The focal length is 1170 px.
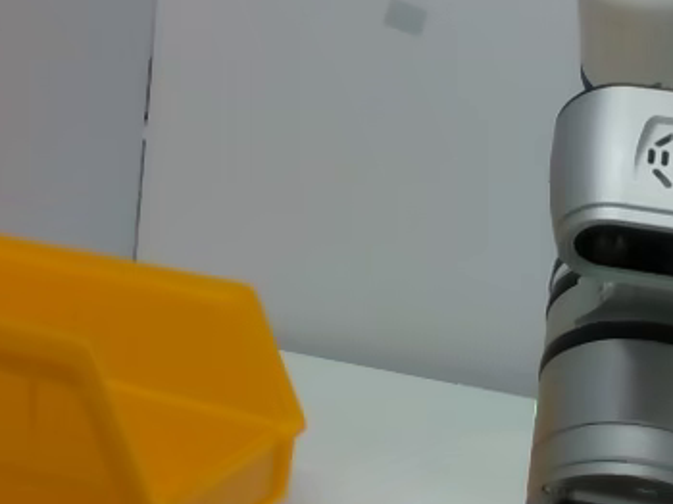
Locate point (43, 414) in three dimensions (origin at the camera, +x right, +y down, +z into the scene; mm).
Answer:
(-111, 62, 444)

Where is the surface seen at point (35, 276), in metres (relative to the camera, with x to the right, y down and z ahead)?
(-0.152, 0.012, 0.592)

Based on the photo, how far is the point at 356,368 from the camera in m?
0.90

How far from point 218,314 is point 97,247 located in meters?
0.37

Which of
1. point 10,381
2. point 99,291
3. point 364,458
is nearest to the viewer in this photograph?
point 10,381

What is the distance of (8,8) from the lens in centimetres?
73.7

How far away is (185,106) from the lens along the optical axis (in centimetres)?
94.0

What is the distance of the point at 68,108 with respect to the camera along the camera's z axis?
2.708ft

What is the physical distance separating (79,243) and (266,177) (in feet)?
0.52

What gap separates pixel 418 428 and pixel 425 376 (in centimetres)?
15.6

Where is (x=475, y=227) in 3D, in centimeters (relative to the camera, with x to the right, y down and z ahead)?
(10.7, -1.8, 89.9)

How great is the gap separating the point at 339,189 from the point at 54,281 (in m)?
0.37

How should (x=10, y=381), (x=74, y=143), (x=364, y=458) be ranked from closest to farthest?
(x=10, y=381) < (x=364, y=458) < (x=74, y=143)

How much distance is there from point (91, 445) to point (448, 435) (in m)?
0.36

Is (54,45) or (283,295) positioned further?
(283,295)

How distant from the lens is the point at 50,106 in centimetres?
80.1

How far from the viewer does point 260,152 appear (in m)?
0.93

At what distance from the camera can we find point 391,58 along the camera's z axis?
89.6 centimetres

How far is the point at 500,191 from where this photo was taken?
2.921ft

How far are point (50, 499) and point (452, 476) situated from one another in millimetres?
300

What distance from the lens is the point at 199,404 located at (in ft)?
1.86

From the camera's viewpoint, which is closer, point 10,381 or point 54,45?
point 10,381
